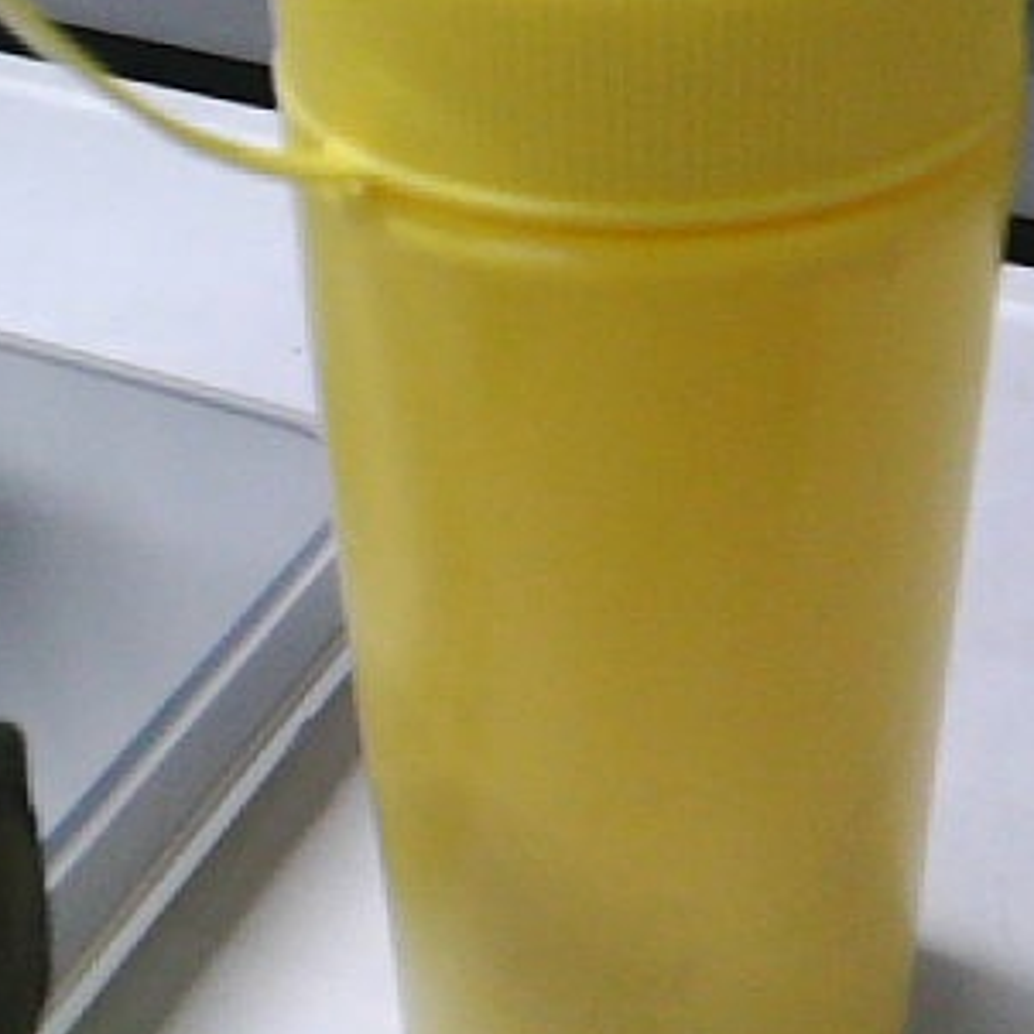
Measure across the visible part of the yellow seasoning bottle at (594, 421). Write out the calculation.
True size ≈ 5.5 cm
Endpoints: (330, 421), (974, 421)
Apparent size = 974 − 330 = 644 px
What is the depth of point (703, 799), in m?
0.147
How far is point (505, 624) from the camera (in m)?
0.139
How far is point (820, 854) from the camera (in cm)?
15.7
